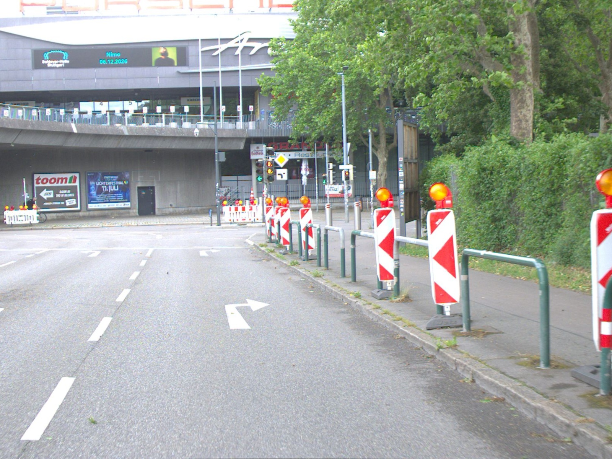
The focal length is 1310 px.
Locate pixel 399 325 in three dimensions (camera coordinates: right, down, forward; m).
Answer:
(1.11, 1.13, 15.47)

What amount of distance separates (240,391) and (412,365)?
2.19 meters

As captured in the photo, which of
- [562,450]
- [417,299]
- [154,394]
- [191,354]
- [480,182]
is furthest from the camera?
[480,182]

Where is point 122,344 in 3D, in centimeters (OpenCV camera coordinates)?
(-198, 124, 1414)

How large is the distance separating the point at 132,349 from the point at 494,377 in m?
4.57

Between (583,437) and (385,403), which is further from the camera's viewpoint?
(385,403)

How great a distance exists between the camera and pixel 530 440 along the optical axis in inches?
334

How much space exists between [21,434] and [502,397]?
3666 mm

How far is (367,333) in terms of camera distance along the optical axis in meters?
15.2

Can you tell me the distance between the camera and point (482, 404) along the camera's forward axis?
9817 mm

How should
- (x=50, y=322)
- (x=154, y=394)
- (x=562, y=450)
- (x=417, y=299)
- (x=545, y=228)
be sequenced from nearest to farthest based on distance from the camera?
1. (x=562, y=450)
2. (x=154, y=394)
3. (x=50, y=322)
4. (x=417, y=299)
5. (x=545, y=228)

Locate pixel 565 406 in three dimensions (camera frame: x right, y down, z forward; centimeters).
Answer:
(176, 119, 892)

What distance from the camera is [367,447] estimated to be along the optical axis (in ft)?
27.0

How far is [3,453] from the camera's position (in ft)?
26.2

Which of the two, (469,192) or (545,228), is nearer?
(545,228)

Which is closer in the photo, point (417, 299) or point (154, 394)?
point (154, 394)

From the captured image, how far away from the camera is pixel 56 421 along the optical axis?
9.20 m

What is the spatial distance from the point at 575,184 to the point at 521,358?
12.4 m

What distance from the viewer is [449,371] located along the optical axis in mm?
11738

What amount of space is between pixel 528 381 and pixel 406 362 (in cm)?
247

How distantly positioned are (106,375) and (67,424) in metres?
2.47

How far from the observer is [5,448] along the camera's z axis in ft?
26.7

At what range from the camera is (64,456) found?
792cm
